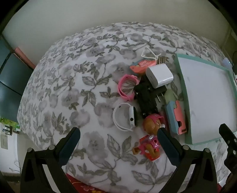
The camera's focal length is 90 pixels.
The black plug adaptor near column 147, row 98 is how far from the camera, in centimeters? 16.5
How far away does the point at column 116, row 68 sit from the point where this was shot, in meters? 0.243
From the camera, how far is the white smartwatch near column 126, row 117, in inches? 7.6
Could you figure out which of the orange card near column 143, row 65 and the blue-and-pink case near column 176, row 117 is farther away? orange card
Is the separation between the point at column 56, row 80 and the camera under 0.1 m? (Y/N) N
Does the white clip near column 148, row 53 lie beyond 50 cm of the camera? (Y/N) N
